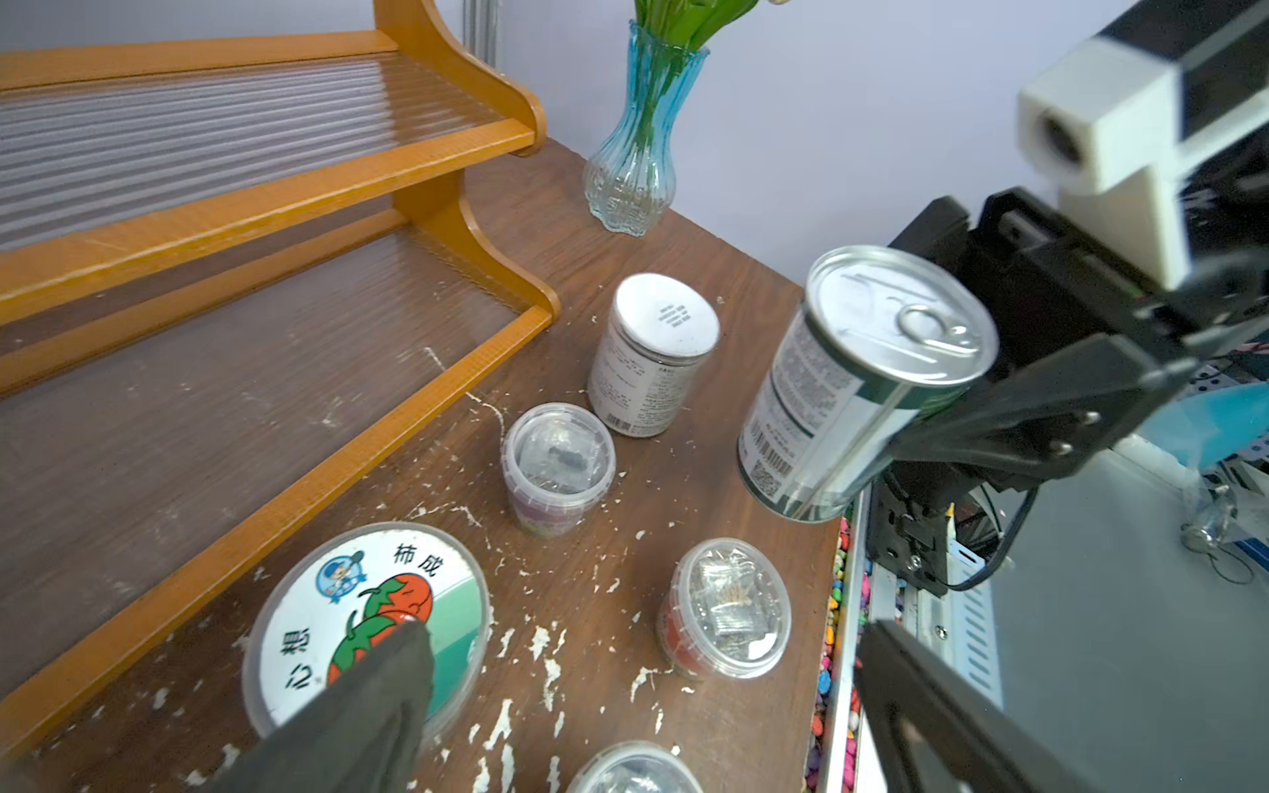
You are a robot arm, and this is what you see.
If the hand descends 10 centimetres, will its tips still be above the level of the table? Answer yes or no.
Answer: Yes
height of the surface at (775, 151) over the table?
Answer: Around 11.3 centimetres
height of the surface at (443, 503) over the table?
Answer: Around 0.0 centimetres
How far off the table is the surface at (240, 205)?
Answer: Around 15.7 centimetres
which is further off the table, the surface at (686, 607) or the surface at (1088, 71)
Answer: The surface at (1088, 71)
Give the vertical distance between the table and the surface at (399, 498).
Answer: Around 0.0 centimetres
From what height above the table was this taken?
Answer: Around 29.5 centimetres
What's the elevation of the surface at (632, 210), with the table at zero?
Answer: Around 2.8 centimetres
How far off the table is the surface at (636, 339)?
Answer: Around 9.3 centimetres
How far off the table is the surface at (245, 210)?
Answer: Around 15.5 centimetres
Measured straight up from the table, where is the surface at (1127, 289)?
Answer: Around 25.5 centimetres
